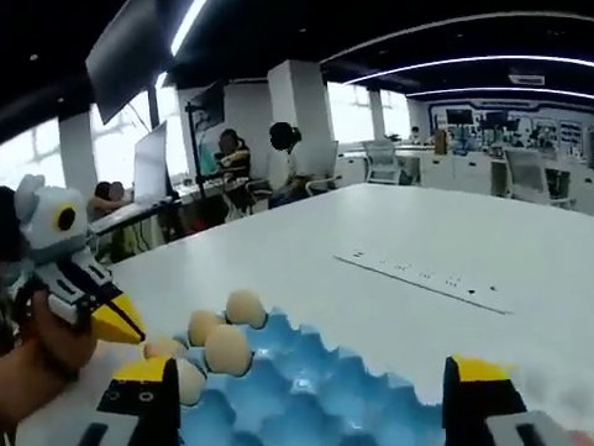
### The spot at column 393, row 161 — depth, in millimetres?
2674 mm, roughly.

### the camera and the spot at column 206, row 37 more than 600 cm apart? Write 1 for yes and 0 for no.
0

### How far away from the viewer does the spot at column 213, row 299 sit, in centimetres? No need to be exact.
It's 36 cm away.

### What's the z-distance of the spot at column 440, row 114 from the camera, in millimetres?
About 5436 mm.

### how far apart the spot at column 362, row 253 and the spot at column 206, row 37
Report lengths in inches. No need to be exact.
That's roughly 143 in.

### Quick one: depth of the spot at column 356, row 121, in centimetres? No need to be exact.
530 cm.

